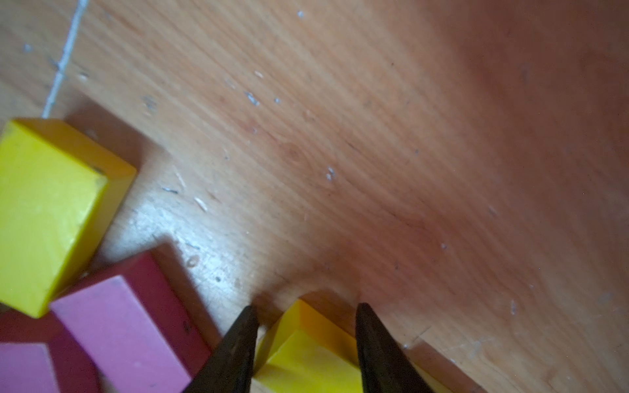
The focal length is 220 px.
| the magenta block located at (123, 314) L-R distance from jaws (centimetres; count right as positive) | -7 |
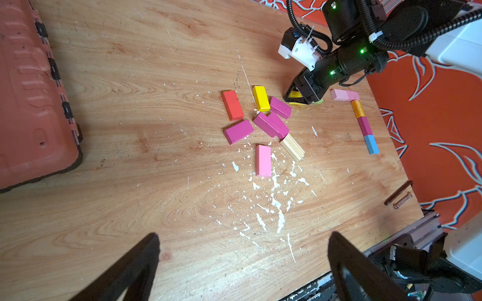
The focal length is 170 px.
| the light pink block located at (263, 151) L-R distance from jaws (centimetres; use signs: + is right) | +4 |
